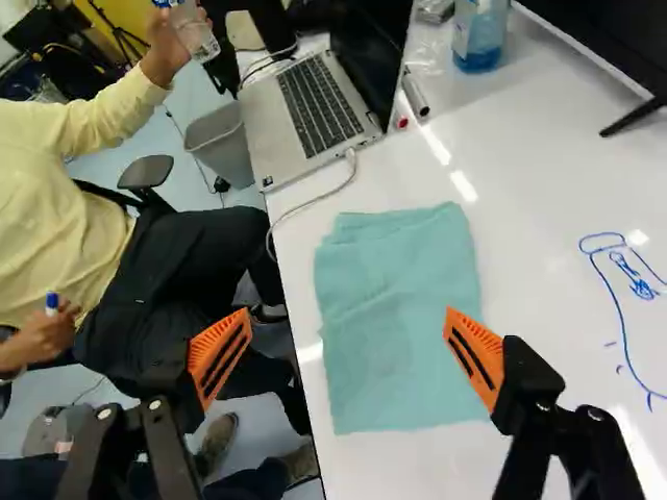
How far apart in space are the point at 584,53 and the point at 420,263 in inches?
14.56

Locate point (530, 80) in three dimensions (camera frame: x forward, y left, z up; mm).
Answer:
(361, -278, 264)

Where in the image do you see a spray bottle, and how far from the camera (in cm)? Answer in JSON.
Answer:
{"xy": [479, 36], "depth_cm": 35.1}

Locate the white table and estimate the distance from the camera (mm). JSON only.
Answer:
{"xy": [553, 147], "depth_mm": 311}

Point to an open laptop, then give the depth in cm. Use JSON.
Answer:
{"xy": [312, 108], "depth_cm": 45.2}

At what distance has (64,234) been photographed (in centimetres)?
53.1

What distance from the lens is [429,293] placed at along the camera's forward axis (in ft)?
0.84

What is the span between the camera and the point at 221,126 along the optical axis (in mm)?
1392

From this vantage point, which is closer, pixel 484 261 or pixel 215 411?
pixel 484 261

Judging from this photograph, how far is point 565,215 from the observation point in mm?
276

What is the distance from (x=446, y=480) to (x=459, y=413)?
57 mm

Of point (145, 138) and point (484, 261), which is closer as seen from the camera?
point (484, 261)

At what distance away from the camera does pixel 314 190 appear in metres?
0.39

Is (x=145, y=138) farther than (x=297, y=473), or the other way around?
(x=145, y=138)

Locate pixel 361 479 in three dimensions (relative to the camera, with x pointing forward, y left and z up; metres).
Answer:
(0.231, -0.017, -0.207)

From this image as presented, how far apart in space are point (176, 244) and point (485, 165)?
68.8cm

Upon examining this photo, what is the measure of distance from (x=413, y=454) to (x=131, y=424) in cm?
22.7

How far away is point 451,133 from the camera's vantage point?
14.26 inches

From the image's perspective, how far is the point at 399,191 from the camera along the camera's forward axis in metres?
0.35

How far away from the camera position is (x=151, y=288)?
2.031 ft

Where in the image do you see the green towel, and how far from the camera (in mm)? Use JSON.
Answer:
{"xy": [396, 323], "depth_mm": 253}
